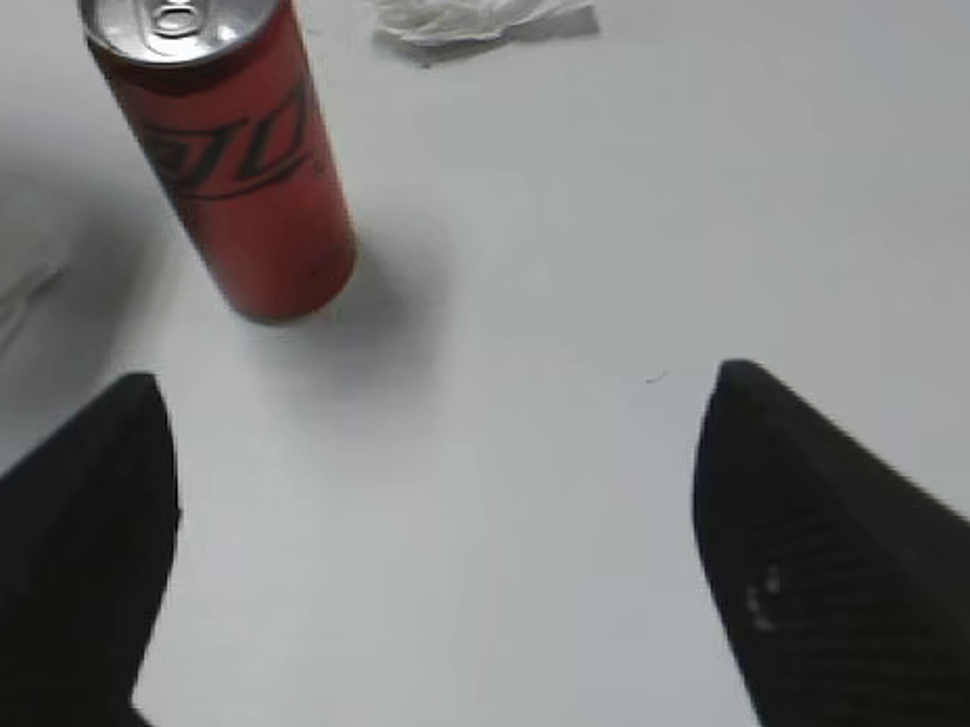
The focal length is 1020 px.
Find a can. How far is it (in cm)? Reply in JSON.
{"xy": [247, 161], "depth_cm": 30.1}
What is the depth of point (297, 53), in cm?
29.4
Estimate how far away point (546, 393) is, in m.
0.36
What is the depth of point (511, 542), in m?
0.34
